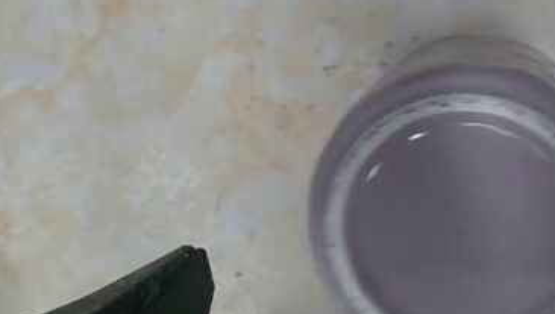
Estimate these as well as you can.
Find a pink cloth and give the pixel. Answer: not in view
How far is the spot at pixel (76, 219) from me, looking through this camera? (in centimetres) Number only. Answer: 29.6
Give the depth of the spot at pixel (369, 47) relative to the camera. (in centimetres) Number only. Answer: 24.1
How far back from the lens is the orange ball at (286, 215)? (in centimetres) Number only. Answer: not in this picture
